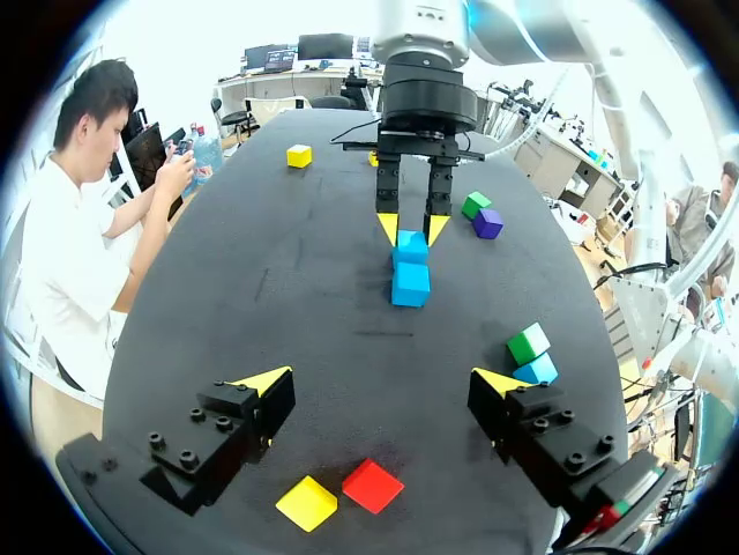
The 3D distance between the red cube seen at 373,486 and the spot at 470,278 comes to 23.6 cm.
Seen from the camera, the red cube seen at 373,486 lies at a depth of 12.0 cm.
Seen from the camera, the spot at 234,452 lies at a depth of 5.0 cm.
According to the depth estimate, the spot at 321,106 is 122.2 cm from the camera.
